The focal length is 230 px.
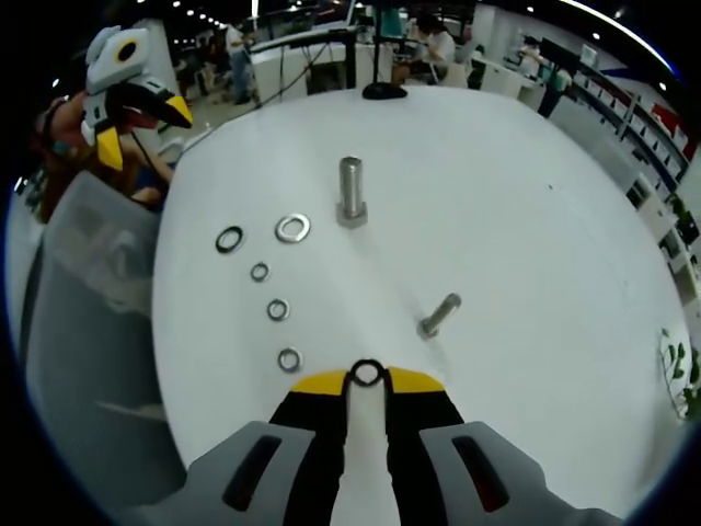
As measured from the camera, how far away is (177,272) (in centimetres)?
19.7

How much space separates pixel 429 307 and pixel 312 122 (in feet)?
1.21

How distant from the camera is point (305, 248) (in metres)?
0.21

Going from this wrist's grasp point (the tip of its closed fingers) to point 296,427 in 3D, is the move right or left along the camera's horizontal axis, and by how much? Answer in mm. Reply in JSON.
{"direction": "left", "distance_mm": 23}

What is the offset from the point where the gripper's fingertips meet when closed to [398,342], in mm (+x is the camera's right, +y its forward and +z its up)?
(26, 41, 6)

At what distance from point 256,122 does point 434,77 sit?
192.0cm

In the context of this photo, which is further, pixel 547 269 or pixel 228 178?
pixel 228 178

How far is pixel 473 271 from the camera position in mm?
197

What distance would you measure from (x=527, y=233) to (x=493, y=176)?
104 mm

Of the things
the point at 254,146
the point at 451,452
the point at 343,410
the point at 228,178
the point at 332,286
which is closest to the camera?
the point at 451,452

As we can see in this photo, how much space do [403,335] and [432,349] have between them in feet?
0.08

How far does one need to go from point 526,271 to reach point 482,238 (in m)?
0.06

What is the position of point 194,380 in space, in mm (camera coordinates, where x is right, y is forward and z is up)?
(-139, 143, -95)

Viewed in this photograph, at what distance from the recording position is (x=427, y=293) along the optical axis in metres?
0.19

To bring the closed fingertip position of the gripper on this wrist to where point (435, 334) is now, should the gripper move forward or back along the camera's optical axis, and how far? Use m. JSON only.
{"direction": "forward", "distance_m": 0.040}

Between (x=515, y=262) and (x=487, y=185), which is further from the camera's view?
(x=487, y=185)

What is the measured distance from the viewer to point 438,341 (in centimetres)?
16.6

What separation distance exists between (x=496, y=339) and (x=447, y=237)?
108 millimetres

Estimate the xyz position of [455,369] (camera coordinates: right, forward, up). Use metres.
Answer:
(0.073, 0.154, -0.077)

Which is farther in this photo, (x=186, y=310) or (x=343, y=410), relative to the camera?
(x=186, y=310)

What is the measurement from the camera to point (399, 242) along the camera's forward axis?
8.39 inches

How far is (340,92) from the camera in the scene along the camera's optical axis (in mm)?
450

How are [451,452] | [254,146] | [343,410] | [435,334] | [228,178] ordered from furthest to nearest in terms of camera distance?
[254,146], [228,178], [435,334], [343,410], [451,452]

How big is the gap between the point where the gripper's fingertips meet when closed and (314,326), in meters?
0.06

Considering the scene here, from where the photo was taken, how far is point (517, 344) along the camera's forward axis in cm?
16.0

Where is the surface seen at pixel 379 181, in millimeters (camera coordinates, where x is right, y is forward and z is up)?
(24, 259, 102)

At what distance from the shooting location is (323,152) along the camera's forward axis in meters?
0.29
